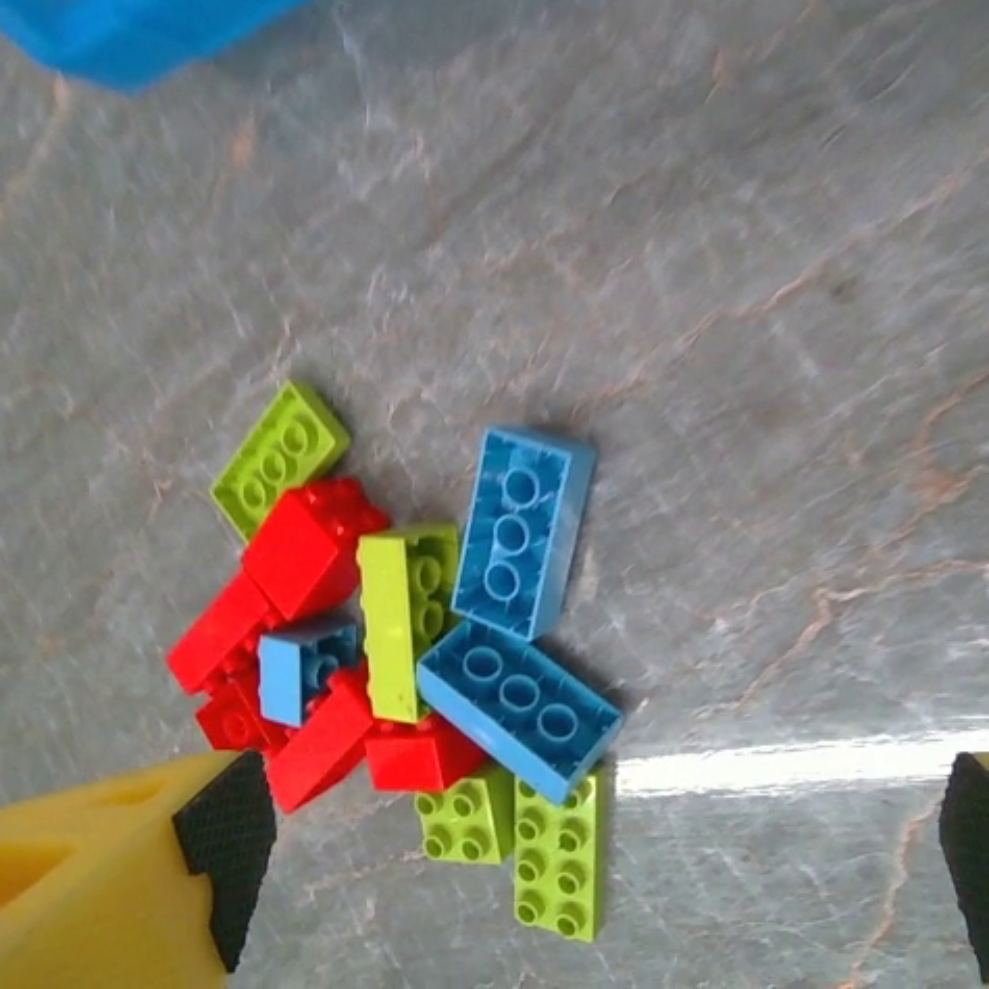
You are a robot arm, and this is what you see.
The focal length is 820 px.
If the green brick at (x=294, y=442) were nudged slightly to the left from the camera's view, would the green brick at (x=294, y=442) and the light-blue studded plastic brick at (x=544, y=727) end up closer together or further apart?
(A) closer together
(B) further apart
B

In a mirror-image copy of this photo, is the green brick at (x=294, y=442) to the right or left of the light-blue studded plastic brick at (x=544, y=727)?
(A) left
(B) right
B

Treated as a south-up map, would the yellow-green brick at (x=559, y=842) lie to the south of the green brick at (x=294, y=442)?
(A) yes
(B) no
B

